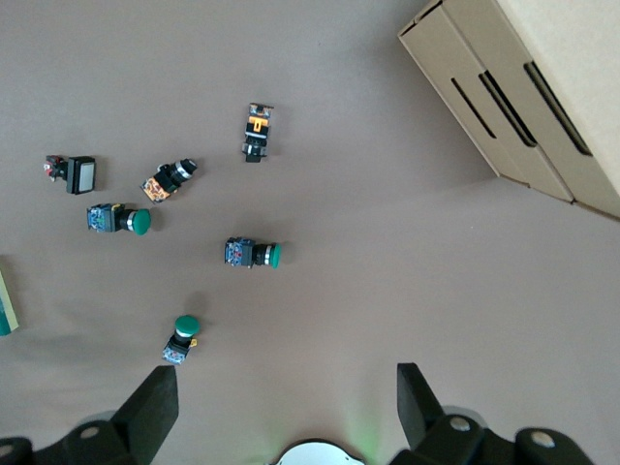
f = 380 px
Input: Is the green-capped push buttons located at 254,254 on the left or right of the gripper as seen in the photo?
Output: Left.
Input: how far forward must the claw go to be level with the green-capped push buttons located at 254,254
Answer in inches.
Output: 15.3 in.
